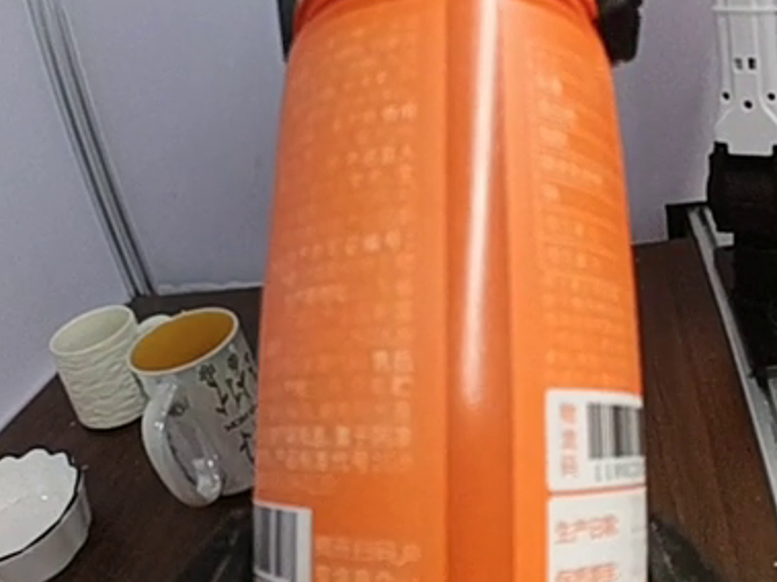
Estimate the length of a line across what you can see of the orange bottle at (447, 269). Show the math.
Physical span ≈ 4.6 cm
Edge pixels: (269, 269), (630, 269)
Span in the image = 630 − 269 = 361 px
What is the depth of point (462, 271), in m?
0.073
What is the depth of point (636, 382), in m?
0.084
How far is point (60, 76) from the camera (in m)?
0.810
